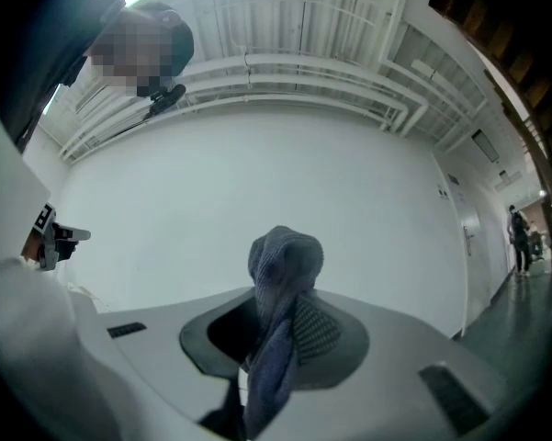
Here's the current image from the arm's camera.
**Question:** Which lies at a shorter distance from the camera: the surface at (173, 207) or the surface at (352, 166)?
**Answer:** The surface at (173, 207)

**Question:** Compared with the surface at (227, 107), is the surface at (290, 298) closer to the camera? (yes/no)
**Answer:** Yes

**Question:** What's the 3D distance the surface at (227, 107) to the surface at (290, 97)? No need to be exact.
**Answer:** Roughly 25 inches

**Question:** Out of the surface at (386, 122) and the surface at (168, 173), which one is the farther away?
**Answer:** The surface at (386, 122)

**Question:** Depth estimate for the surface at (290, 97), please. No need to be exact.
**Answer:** Roughly 36 inches

